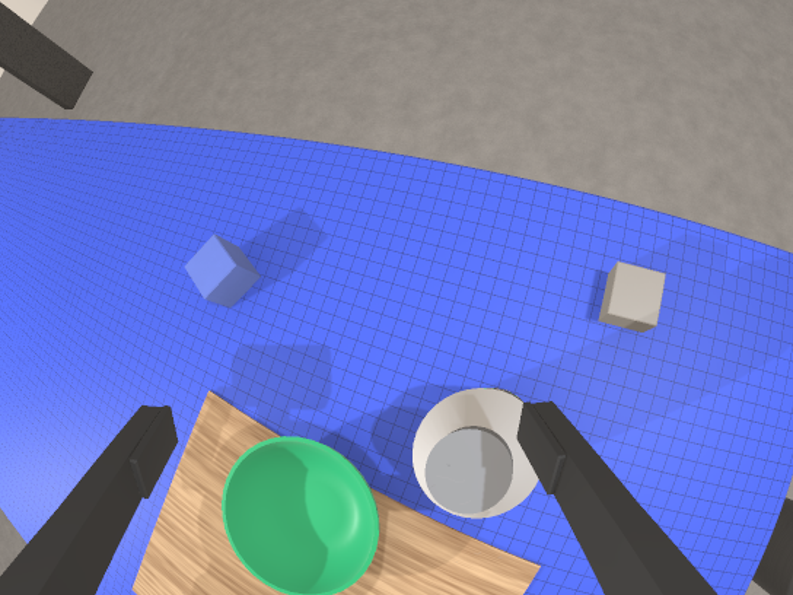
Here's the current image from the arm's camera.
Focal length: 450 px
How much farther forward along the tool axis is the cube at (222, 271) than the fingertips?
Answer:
21.3 cm
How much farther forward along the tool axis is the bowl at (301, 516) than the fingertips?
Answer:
13.2 cm
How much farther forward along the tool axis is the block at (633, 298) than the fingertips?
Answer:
11.2 cm
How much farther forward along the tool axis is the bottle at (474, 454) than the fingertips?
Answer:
2.0 cm
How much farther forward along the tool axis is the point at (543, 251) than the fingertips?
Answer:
17.4 cm
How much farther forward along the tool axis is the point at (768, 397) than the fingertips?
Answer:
6.7 cm
